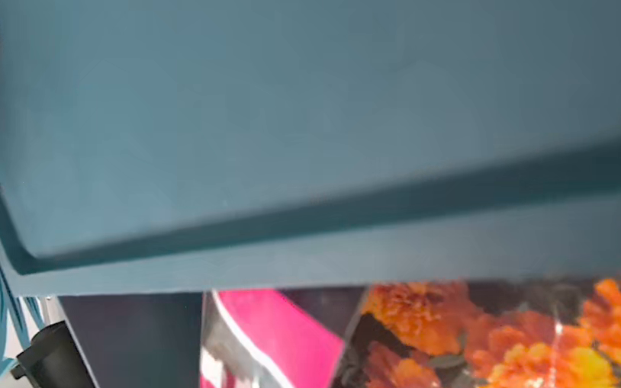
<question>Tell me the distance from the viewpoint to point (386, 106).</question>
<answer>Roughly 5 centimetres</answer>
<question>Let me know the depth of point (499, 117).</question>
<answer>Roughly 5 centimetres</answer>
<question>Please report the distance between the lens and point (33, 99).</question>
<answer>Roughly 9 centimetres</answer>
<question>Where along the depth axis is point (110, 351), counting from the camera?</question>
<answer>Roughly 14 centimetres</answer>
<question>Which one is farther, camera-wise: point (567, 317) or point (176, 381)?</question>
<answer>Point (176, 381)</answer>
<question>depth of point (423, 336)</question>
<answer>Roughly 14 centimetres</answer>
